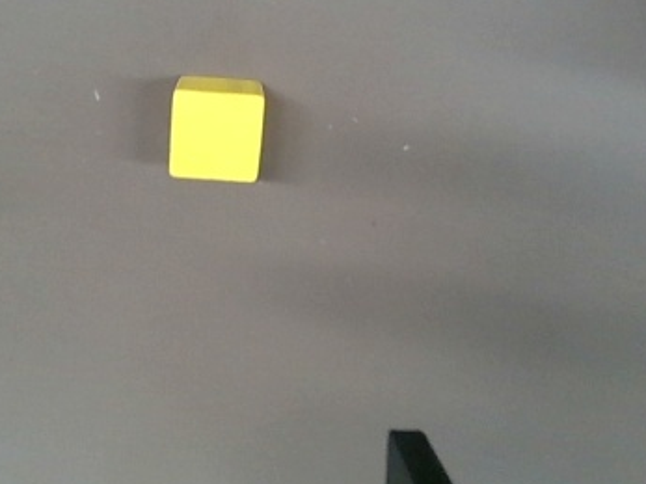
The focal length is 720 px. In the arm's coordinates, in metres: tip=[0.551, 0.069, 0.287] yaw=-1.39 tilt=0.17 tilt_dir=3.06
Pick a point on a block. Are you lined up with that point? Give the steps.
Block: pixel (216, 131)
Spot straight below the gripper: (225, 170)
Offset right in the picture ≈ -0.004 m
Offset up in the picture ≈ 0.022 m
Picture right, in the arm's axes = (cos(yaw), sin(yaw)) = (cos(-1.39), sin(-1.39)) = (0.180, -0.984)
Picture up, in the arm's axes = (-sin(yaw), cos(yaw)) = (0.984, 0.180)
Move = offset right × picture right + offset up × picture up = -0.004 × (0.180, -0.984) + 0.022 × (0.984, 0.180) = (0.021, 0.008) m
Target = tip + move = (0.551, 0.069) + (0.021, 0.008) = (0.572, 0.077) m
Length of the move = √(0.021² + 0.008²) = 0.022 m
Lined up (within 0.02 m)? 0.022 ≥ 0.02, so no
